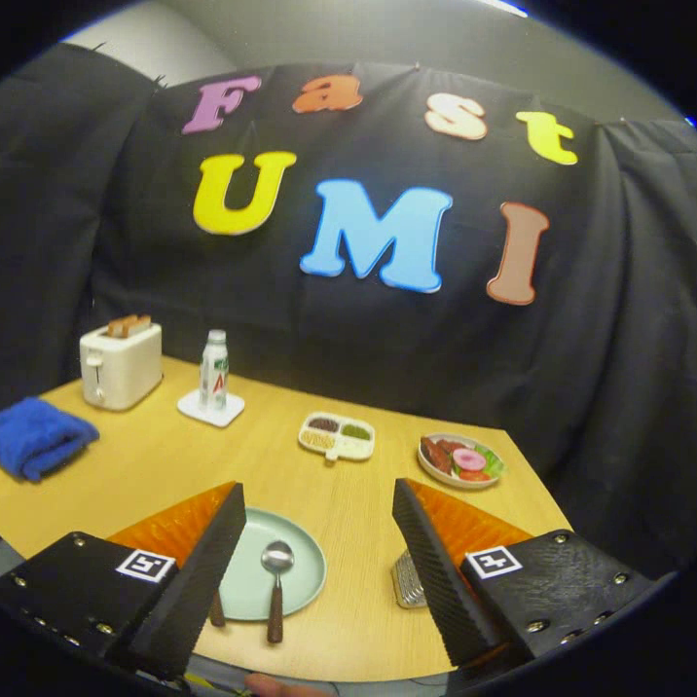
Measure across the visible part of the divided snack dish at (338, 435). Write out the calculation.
Actual size ≈ 16.6 cm
Opposite edges: (299, 429), (374, 447)
Apparent size = sqrt((374 - 299)^2 + (447 - 429)^2) = 77 px
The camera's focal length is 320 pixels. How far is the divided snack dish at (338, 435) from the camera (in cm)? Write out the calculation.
Distance from the camera = focal length * actual size / apparent size = 320 * 16.6 / 77 = 69.0 cm
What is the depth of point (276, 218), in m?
0.78
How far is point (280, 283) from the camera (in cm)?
83.3
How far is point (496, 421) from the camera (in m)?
0.81
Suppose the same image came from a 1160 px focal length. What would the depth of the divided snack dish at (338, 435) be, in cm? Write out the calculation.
Distance from the camera = focal length * actual size / apparent size = 1160 * 16.6 / 77 = 250.1 cm
